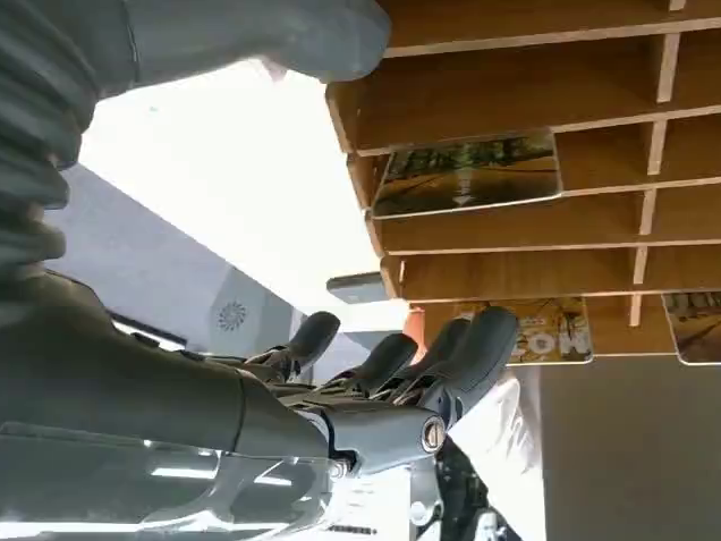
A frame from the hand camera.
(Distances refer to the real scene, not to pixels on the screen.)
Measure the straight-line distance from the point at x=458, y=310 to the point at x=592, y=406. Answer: 161 mm
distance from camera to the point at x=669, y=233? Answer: 169 mm
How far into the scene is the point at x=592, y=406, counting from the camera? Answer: 309 mm
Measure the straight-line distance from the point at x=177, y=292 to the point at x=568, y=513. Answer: 2830 mm
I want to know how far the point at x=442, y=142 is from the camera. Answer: 163 mm
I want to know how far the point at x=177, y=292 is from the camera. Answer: 2861 mm
